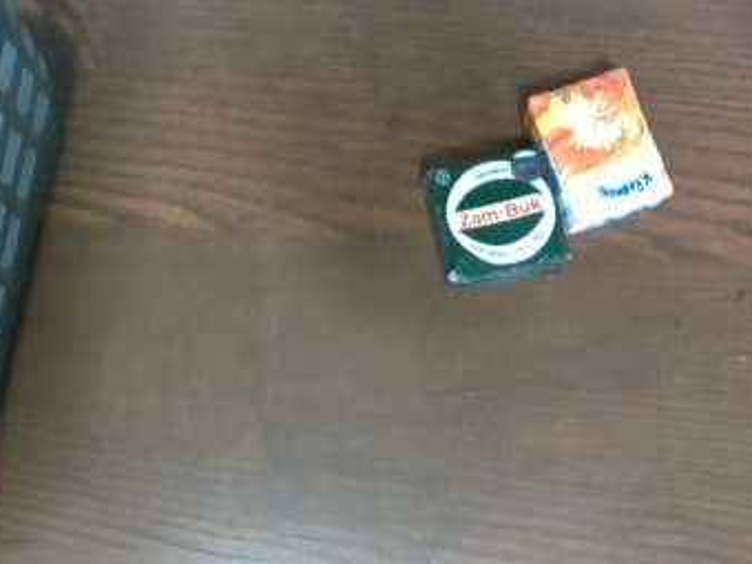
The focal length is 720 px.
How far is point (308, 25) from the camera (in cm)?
41.8
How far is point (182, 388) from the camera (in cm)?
39.6
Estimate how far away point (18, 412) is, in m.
0.401
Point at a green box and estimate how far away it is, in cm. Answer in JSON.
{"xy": [492, 195], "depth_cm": 37.3}
